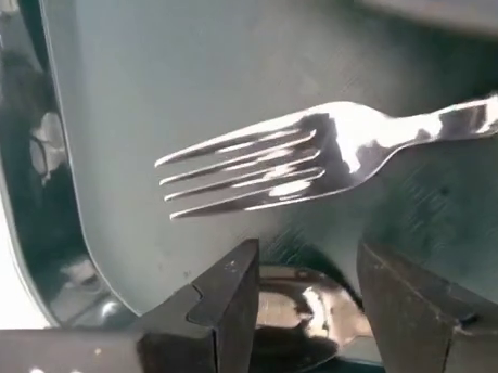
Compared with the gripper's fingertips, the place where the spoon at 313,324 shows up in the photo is lower.
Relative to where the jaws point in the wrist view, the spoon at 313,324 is 2.1 centimetres down.
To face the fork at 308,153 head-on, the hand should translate 0.0 centimetres left and 3.0 centimetres up.
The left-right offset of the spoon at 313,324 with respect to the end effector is 0.1 centimetres right.
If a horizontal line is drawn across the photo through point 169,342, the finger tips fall above it.
